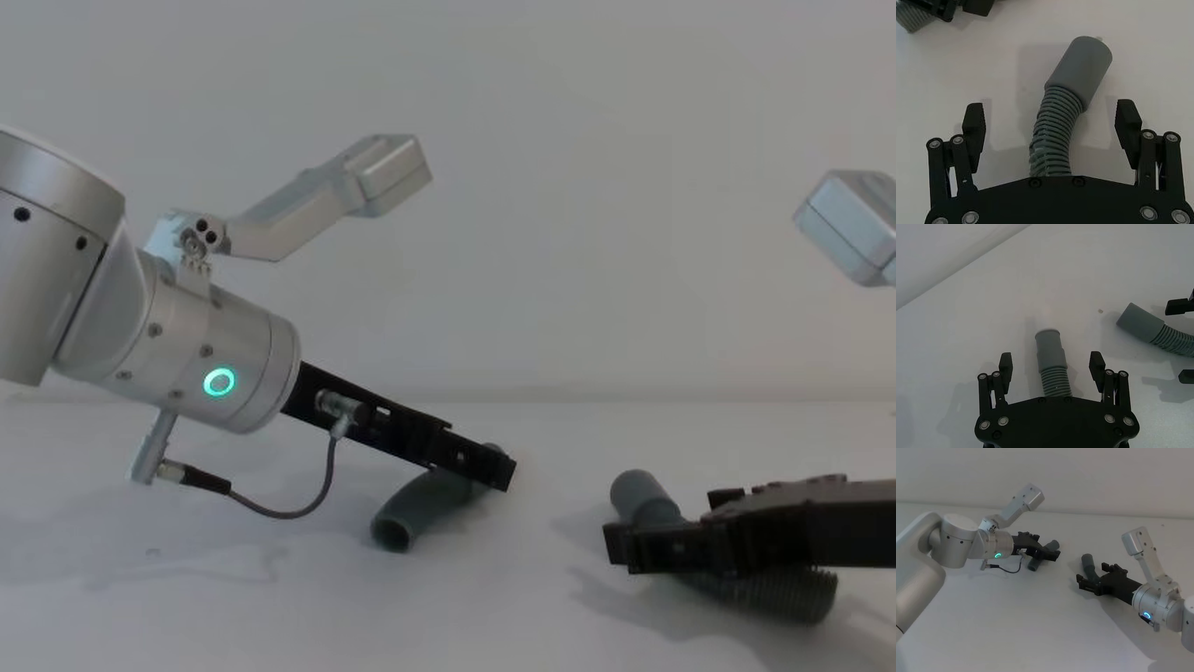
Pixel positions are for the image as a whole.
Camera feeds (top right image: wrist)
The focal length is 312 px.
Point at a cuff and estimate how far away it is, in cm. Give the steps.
Pixel: (1088, 65)
Opposite edges: (1061, 58), (1102, 80)
Size in pixels = sqrt((1102 - 1061)**2 + (80 - 58)**2) = 47 px
True size ~ 2.6 cm
Depth = focal length * true size / size in pixels = 312 * 2.6 / 47 = 17.3 cm
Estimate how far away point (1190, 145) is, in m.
0.18
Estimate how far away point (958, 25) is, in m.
0.24
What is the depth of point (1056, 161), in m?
0.16
